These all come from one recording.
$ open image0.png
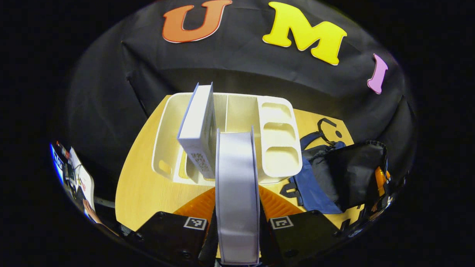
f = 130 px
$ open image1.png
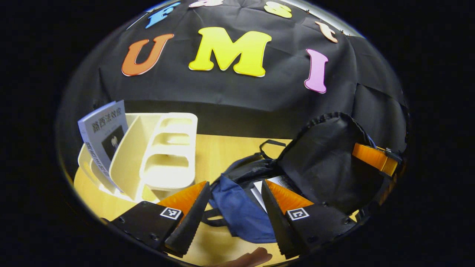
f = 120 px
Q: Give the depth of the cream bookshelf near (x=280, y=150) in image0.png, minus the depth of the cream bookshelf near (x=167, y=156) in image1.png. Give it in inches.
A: 2.9 in
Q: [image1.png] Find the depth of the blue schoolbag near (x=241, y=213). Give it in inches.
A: 8.2 in
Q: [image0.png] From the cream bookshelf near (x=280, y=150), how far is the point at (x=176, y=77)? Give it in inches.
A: 22.0 in
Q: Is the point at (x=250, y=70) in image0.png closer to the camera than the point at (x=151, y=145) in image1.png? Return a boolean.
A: false
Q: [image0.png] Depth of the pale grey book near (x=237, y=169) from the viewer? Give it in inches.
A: 4.8 in
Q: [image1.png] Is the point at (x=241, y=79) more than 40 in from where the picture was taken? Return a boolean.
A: false
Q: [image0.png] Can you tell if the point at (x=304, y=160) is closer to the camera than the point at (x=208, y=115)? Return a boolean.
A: false
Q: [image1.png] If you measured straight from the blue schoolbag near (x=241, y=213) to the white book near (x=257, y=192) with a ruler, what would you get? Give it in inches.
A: 3.1 in
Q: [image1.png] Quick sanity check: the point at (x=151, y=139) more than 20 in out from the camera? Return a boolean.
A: false
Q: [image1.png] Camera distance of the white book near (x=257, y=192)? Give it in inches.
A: 10.5 in
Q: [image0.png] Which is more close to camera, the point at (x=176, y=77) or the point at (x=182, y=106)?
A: the point at (x=182, y=106)
